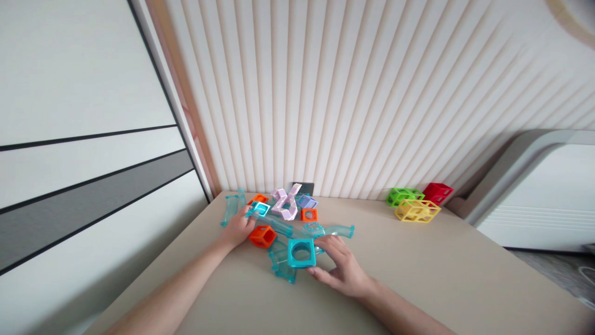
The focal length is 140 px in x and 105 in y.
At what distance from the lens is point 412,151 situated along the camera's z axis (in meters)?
0.484

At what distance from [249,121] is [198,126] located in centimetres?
17.9

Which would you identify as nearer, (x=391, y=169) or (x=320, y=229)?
(x=320, y=229)

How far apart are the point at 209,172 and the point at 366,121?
2.090 feet

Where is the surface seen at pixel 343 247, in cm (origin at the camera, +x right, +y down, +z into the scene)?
(10.4, 23.1, 29.7)

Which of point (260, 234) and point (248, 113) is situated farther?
point (248, 113)

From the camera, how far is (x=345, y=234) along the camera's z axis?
0.437 metres

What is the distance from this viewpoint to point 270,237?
0.376 meters

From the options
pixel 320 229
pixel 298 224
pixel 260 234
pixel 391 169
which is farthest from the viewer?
pixel 391 169

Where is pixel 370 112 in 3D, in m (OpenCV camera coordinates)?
(0.222, -0.192, 0.415)

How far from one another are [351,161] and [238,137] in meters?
0.410

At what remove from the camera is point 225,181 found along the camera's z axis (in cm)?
62.9

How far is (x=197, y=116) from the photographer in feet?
1.514

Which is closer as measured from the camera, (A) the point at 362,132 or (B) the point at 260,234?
(B) the point at 260,234

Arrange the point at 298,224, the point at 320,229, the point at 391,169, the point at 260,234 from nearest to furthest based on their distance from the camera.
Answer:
the point at 260,234 → the point at 320,229 → the point at 298,224 → the point at 391,169

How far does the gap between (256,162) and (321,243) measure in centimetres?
39.2

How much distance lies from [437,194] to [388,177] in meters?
0.190

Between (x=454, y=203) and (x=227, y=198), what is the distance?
90.7cm

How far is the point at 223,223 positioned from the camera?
1.463ft

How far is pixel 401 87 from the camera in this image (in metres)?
0.371

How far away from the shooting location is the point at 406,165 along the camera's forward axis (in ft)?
1.693

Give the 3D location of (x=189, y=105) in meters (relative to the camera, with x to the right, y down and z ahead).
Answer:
(-0.316, -0.231, 0.440)

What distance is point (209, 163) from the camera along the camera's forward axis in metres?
0.576
